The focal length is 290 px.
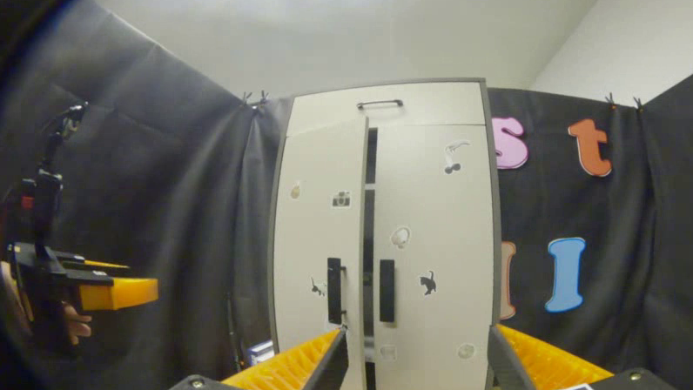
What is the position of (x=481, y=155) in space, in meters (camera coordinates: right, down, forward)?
(0.289, -0.104, 0.553)

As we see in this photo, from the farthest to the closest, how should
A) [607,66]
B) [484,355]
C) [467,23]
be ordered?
[467,23]
[607,66]
[484,355]

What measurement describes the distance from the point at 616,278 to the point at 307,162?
3.888 ft

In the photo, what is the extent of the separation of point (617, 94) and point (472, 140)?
135.0 cm

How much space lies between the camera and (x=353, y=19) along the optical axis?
179.9cm

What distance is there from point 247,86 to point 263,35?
80.6 centimetres

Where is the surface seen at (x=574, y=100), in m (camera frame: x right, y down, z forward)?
(0.958, -0.516, 0.860)

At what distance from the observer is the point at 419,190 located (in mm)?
576

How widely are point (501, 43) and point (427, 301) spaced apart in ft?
7.925

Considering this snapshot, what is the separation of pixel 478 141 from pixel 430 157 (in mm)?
119

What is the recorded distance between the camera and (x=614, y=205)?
27.94 inches

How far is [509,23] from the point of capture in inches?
60.62

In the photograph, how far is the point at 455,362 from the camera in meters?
0.451

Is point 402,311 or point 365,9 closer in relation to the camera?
point 402,311

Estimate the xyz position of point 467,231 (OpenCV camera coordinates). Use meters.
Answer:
(0.245, 0.082, 0.521)

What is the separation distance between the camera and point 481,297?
0.476m

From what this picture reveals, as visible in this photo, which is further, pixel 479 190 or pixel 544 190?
pixel 544 190

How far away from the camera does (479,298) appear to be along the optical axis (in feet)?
1.565

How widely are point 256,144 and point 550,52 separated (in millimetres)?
2488

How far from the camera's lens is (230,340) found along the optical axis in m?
0.867

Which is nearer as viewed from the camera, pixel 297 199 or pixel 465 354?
pixel 465 354

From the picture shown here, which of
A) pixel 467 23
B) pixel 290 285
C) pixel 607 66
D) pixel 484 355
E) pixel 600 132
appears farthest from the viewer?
pixel 467 23

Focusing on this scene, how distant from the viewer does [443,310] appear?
19.38 inches
